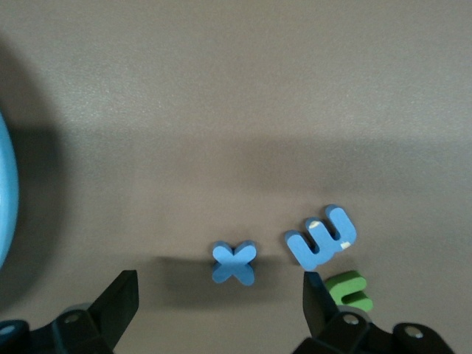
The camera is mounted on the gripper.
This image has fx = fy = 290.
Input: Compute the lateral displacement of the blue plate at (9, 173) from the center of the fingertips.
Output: The off-center distance of the blue plate at (9, 173) from the gripper centerline is 9.3 centimeters to the left.
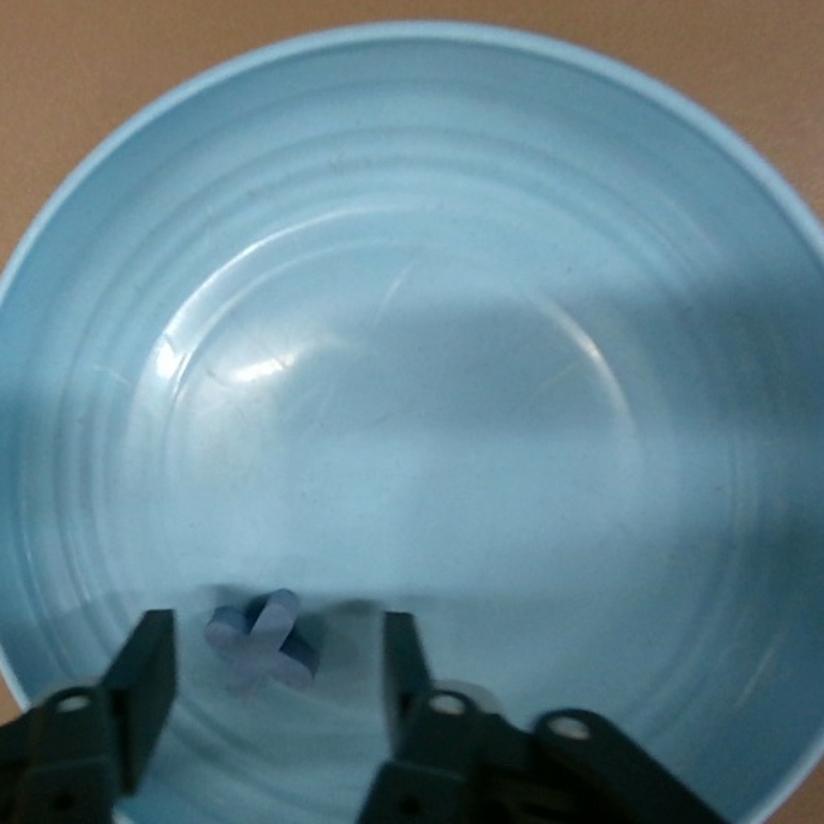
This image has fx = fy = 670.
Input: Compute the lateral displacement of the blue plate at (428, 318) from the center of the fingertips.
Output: The off-center distance of the blue plate at (428, 318) from the gripper centerline is 3.6 centimeters to the right.
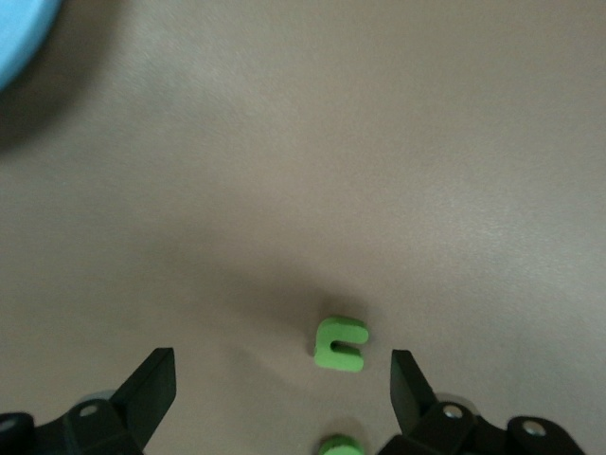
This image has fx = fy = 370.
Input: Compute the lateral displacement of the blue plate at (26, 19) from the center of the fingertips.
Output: The off-center distance of the blue plate at (26, 19) from the gripper centerline is 9.4 centimeters to the left.
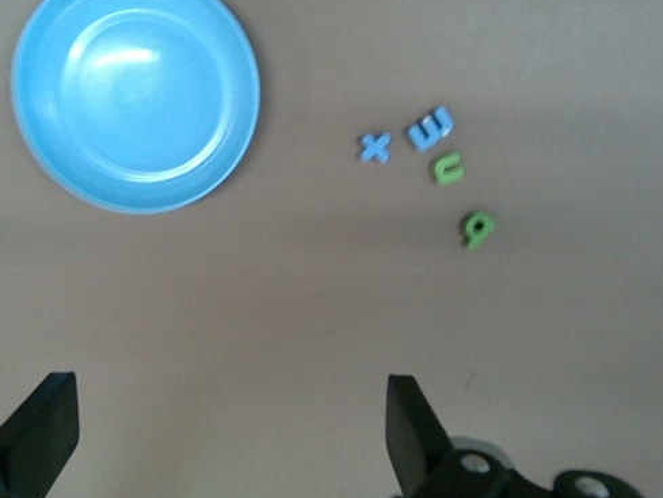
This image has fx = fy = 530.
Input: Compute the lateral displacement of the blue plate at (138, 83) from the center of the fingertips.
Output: The off-center distance of the blue plate at (138, 83) from the gripper centerline is 9.7 centimeters to the left.
